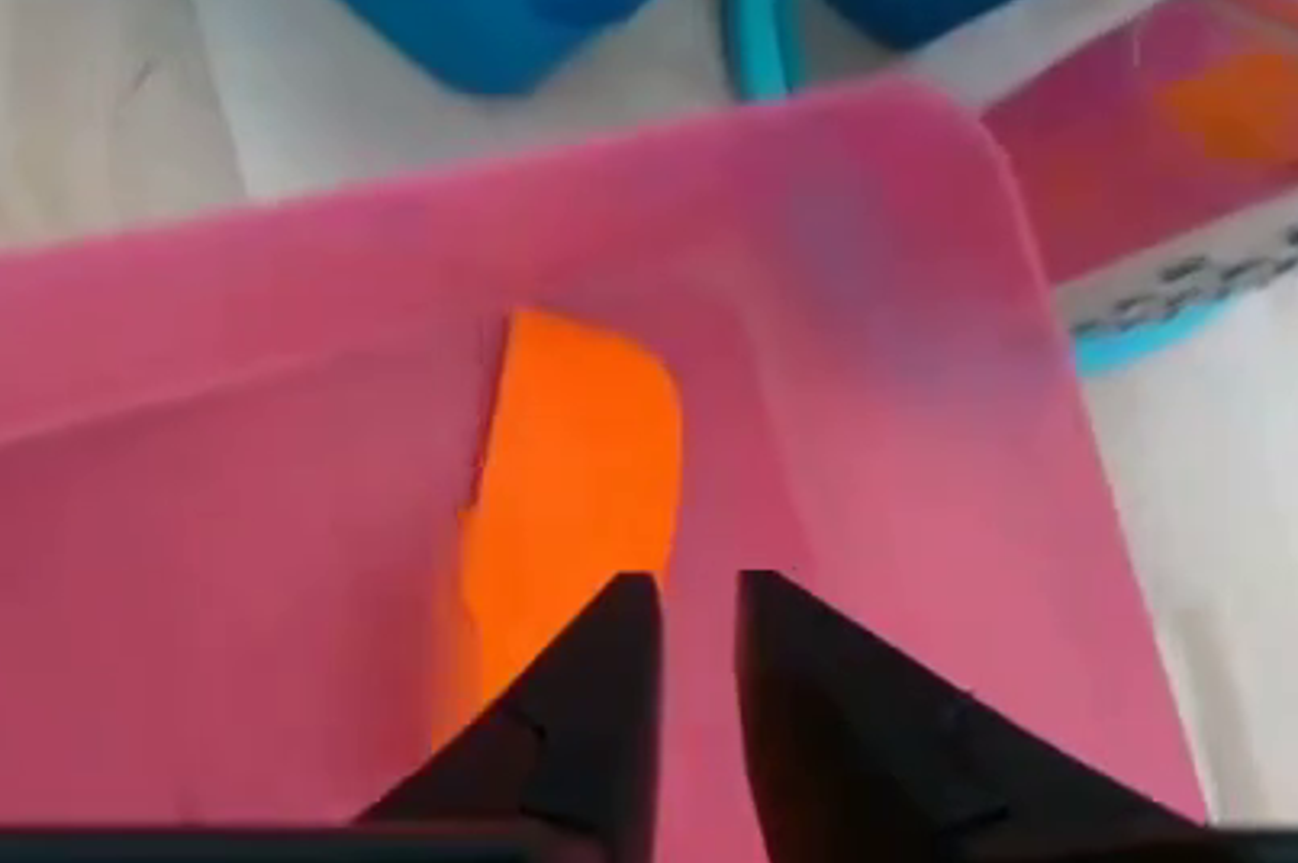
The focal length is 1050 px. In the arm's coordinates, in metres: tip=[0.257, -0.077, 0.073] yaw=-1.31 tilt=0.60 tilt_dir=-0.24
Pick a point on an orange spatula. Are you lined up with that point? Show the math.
Orange spatula: pixel (587, 468)
Going straight down, the gripper lands at: (516, 607)
Error right in the image ≈ 0.013 m
Error up in the image ≈ 0.025 m
Image right, in the arm's axes = (cos(yaw), sin(yaw)) = (cos(-1.31), sin(-1.31)) = (0.258, -0.966)
Image up, in the arm's axes = (-sin(yaw), cos(yaw)) = (0.966, 0.258)
Move = error right * image right + error up * image up = 0.013 * (0.258, -0.966) + 0.025 * (0.966, 0.258) = (0.028, -0.006) m
New position = tip + move = (0.257, -0.077) + (0.028, -0.006) = (0.285, -0.083) m
Length of the move = sqrt(0.028^2 + (-0.006)^2) = 0.029 m
Lined up (within 0.02 m)? 0.029 >= 0.02, so no
